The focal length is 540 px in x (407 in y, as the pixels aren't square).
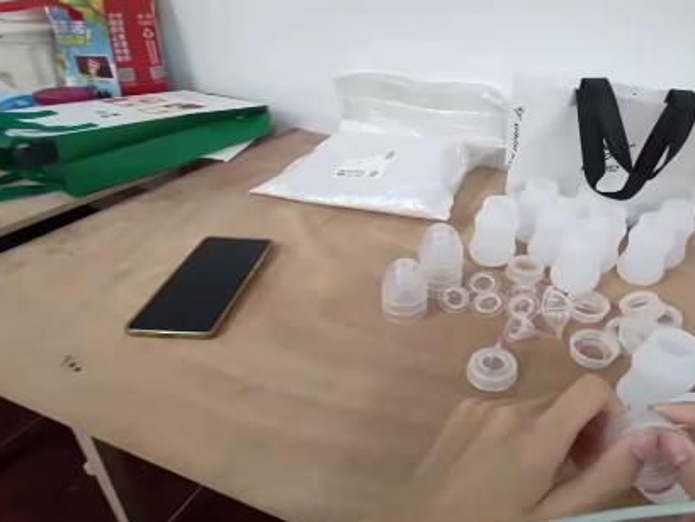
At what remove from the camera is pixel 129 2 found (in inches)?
33.90

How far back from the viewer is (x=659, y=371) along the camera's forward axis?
1.276 feet

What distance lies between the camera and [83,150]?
74.6 cm

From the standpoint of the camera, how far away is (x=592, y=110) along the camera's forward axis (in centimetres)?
49.0

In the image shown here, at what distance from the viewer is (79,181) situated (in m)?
0.770

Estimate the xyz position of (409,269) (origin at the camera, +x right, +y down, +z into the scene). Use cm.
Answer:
(5.9, 1.0, 53.0)

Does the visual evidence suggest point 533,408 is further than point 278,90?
No

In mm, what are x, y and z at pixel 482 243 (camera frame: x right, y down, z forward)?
(150, -22, 608)

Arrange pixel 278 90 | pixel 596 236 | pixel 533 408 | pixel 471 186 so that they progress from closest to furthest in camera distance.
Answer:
pixel 533 408 → pixel 596 236 → pixel 471 186 → pixel 278 90

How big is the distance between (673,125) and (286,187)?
0.503 m

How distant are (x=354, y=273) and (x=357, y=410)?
18.8 cm

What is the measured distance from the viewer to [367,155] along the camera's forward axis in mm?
769

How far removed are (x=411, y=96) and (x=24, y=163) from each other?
551 millimetres

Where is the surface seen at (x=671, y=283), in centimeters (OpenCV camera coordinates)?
(36.8, 4.3, 58.4)

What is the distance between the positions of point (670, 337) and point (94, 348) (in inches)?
19.05

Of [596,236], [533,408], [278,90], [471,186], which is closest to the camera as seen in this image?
[533,408]

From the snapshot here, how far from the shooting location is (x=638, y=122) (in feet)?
1.693

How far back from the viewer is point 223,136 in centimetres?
89.9

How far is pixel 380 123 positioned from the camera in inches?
34.05

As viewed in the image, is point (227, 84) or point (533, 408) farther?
point (227, 84)

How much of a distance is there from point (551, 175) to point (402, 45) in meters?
0.359

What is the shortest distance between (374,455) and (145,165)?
23.19 inches
